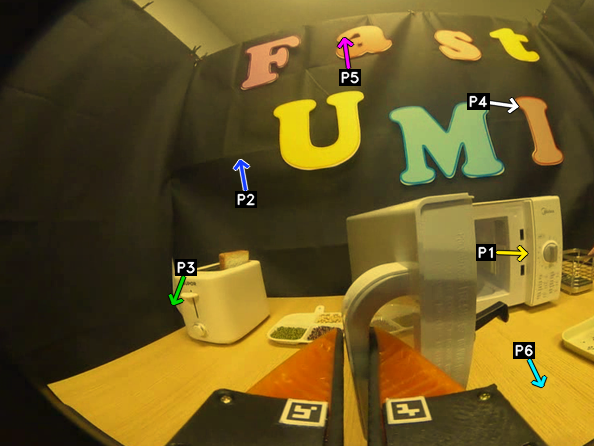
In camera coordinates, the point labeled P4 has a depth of 58.5 centimetres.
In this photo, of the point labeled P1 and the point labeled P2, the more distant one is the point labeled P2.
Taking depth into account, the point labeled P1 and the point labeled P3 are 104.8 centimetres apart.
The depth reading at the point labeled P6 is 13.4 centimetres.
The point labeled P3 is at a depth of 86.0 centimetres.
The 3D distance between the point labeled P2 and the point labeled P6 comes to 99.1 centimetres.
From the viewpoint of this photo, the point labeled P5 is 83.3 centimetres away.
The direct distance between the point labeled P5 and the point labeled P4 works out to 74.6 centimetres.
